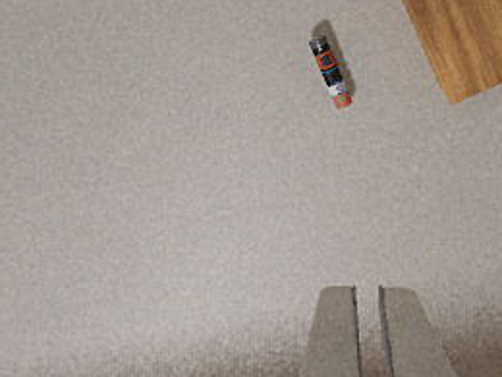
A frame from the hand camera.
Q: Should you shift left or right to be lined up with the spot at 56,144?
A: left
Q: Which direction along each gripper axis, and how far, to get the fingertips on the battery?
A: 0.3 inches left, 0.0 inches up and 7.6 inches forward from the fingertips.
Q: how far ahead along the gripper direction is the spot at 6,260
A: Approximately 8.3 inches.
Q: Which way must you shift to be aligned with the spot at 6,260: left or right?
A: Going by the photo, left.
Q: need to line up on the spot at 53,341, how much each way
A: 8.9 inches left and 8.9 inches down.
